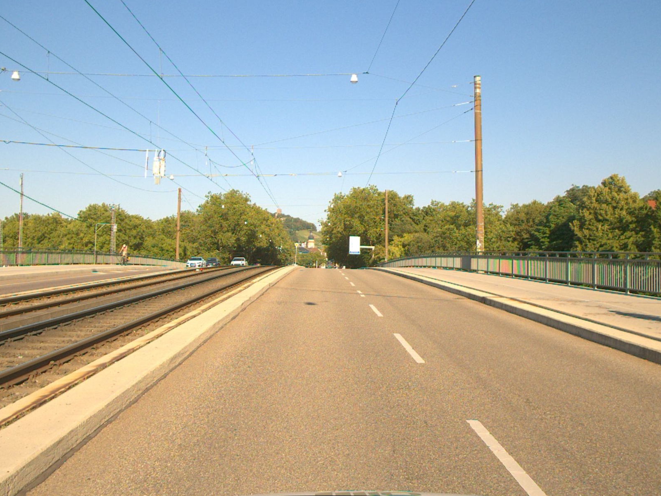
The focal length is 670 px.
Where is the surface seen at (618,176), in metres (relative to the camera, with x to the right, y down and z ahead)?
(34.25, -8.06, 79.15)

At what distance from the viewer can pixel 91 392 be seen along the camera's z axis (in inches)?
240

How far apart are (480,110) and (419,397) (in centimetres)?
3584

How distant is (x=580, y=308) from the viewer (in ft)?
48.4

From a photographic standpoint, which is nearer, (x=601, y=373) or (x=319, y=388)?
(x=319, y=388)

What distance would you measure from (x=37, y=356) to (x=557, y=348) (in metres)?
7.50

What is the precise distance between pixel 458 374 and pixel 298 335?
12.6 feet

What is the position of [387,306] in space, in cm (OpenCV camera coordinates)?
(146, 142, 1692)

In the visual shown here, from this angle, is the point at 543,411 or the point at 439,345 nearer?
the point at 543,411

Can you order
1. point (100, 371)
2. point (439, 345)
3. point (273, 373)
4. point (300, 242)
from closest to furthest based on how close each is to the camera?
point (100, 371) < point (273, 373) < point (439, 345) < point (300, 242)

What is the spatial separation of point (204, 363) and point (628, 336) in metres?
6.44

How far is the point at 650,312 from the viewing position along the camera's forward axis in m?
13.7

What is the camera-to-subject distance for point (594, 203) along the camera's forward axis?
78.6 m

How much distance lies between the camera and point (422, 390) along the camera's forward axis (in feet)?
23.4

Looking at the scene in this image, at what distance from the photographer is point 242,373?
8.00 meters

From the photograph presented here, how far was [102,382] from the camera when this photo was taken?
21.5 ft

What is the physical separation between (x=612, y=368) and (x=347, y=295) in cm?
1208

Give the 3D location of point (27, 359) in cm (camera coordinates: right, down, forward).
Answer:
(-390, 137, 862)

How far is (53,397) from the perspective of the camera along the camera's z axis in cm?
597

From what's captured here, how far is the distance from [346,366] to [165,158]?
114ft

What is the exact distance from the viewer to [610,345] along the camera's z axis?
1061cm

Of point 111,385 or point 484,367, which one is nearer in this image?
point 111,385

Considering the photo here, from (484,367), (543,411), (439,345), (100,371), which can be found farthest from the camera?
(439,345)
